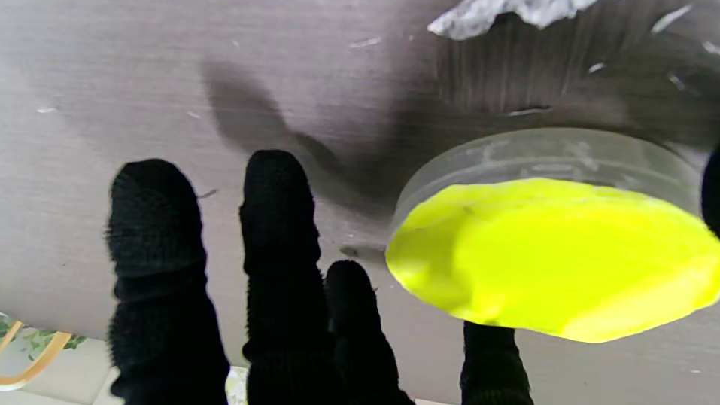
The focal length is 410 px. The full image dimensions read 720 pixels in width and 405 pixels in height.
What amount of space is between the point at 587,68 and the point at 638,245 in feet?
0.13

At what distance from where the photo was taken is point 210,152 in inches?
4.96

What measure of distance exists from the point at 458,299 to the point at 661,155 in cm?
6.6

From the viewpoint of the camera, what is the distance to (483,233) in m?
0.10

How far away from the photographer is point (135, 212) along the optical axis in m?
0.08

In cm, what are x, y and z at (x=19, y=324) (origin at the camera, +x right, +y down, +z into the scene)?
(-46.4, 16.6, 56.4)

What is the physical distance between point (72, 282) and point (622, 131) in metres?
0.34

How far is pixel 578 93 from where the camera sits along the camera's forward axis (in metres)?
0.08

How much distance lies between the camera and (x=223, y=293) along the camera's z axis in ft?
0.80

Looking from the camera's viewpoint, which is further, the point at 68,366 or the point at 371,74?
the point at 68,366

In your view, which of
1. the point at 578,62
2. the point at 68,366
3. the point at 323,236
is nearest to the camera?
the point at 578,62

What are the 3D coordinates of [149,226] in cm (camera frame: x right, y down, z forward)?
(-4.2, 0.5, 8.4)

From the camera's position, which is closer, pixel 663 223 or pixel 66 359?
pixel 663 223

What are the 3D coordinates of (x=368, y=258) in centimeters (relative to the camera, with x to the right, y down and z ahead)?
(0.4, 2.3, 16.9)

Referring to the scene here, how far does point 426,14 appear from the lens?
2.98 inches

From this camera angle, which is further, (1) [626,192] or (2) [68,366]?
(2) [68,366]

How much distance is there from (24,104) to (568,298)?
168 millimetres

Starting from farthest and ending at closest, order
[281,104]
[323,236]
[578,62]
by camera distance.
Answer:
[323,236], [281,104], [578,62]

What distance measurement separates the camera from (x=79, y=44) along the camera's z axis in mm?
99

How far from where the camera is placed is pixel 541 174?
84mm

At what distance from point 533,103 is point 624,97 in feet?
0.06

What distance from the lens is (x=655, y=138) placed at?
0.293 feet

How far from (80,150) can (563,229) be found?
0.15 m
